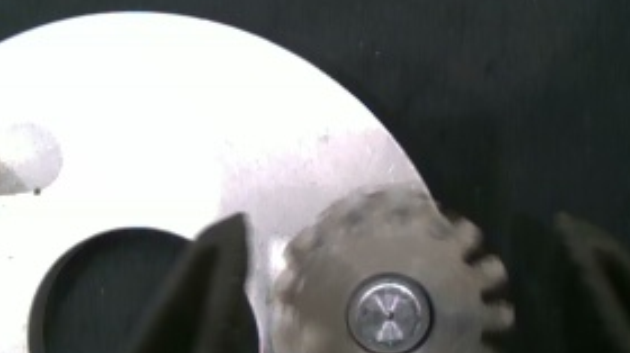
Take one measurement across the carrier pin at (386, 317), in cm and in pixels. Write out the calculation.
Physical size ≈ 1.3 cm
Edges: (347, 317), (433, 317)
Size in pixels = 433 - 347 = 86 px
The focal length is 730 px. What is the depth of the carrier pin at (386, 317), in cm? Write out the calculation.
Distance = focal length × physical size / size in pixels = 730 × 1.3 / 86 = 11.0 cm
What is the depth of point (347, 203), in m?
0.131
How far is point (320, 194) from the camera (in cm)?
15.1
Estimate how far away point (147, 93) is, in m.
0.150
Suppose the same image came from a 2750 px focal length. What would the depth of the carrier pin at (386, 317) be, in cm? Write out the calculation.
Distance = focal length × physical size / size in pixels = 2750 × 1.3 / 86 = 41.6 cm
